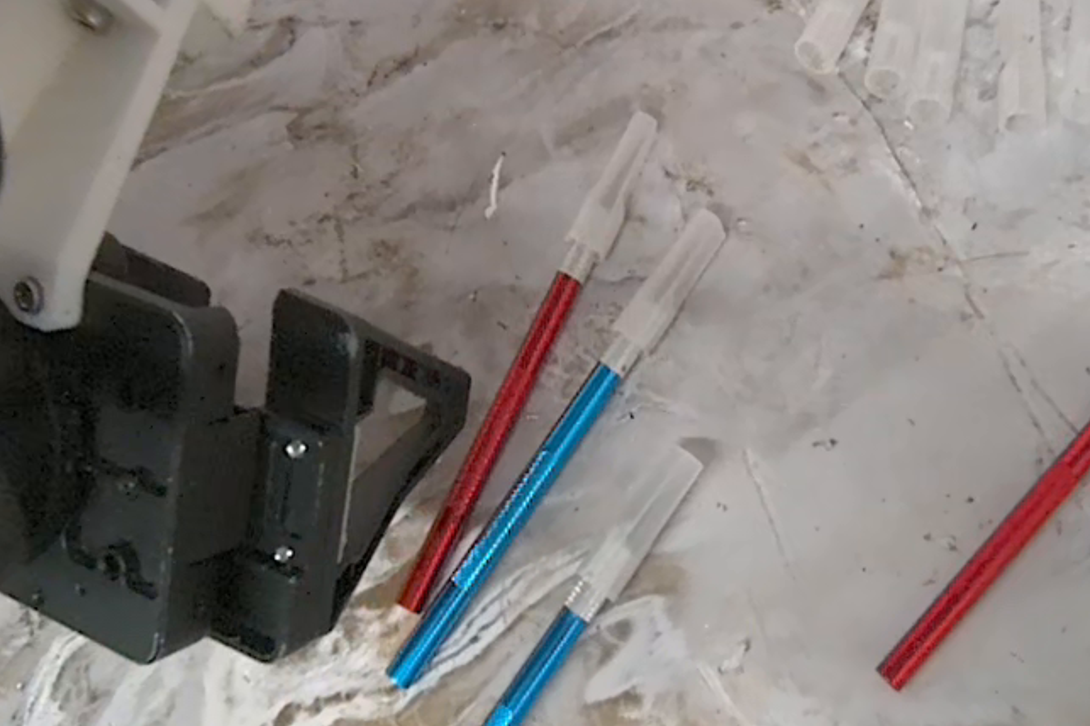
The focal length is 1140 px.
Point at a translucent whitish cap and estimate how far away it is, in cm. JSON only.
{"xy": [692, 250], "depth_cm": 31.1}
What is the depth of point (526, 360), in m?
0.310
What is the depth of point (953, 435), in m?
0.293
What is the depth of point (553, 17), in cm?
34.6
